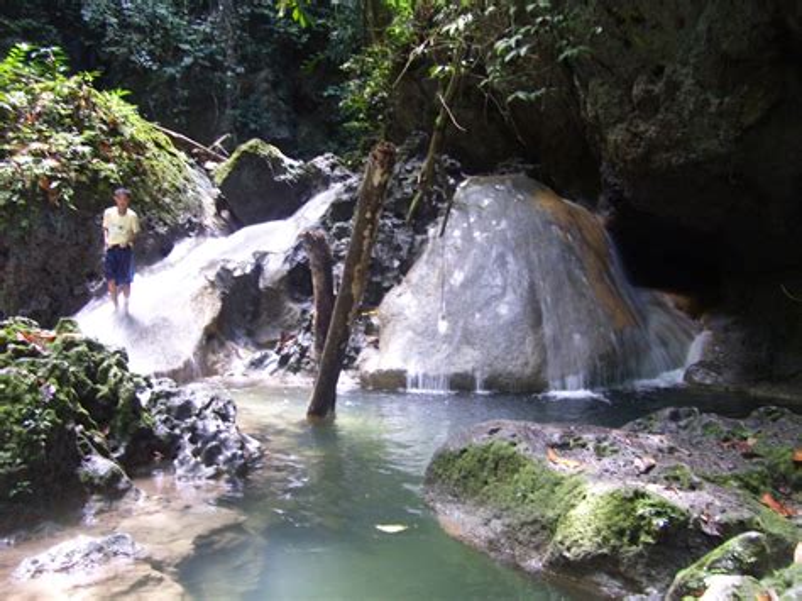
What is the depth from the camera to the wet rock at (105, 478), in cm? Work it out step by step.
Edges: (83, 457), (123, 495)
Actual span across the view ≈ 32.0 cm
Span in pixels = sqrt((123 - 83)^2 + (495 - 457)^2) = 55 px
Focal length ≈ 730 px
Depth = focal length * actual span / span in pixels = 730 * 32.0 / 55 = 424.7 cm
